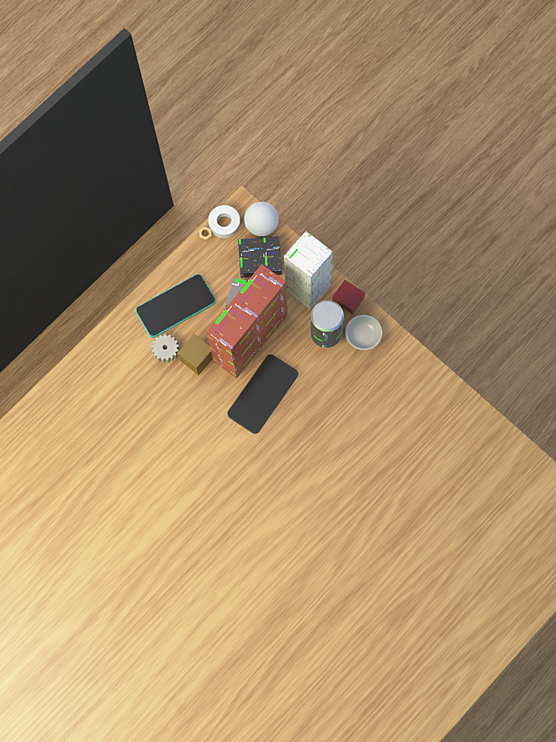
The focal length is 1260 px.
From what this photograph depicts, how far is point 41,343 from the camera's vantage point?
331.4cm

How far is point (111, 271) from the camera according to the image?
3.364 m

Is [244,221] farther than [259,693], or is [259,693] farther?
[244,221]

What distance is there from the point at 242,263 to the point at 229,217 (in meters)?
0.119

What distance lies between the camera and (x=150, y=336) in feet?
8.699

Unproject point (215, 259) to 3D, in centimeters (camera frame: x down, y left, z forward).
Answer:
(-23.9, 13.4, 269.7)

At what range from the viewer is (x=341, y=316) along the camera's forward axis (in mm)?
2529

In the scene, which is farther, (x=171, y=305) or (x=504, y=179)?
(x=504, y=179)

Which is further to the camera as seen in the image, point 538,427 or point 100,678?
point 538,427

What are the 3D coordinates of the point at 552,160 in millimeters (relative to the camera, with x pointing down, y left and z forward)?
(-571, -746, 3426)

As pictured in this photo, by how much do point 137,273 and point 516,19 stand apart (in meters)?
1.285

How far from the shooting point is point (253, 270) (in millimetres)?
2659

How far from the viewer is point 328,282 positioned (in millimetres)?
2632

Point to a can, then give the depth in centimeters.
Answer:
[326, 324], 252.5 centimeters

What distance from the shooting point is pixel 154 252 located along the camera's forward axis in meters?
3.376

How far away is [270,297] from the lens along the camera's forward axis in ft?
8.030

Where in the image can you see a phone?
(262, 393)

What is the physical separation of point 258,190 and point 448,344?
663mm

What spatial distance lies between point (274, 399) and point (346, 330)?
0.209 m
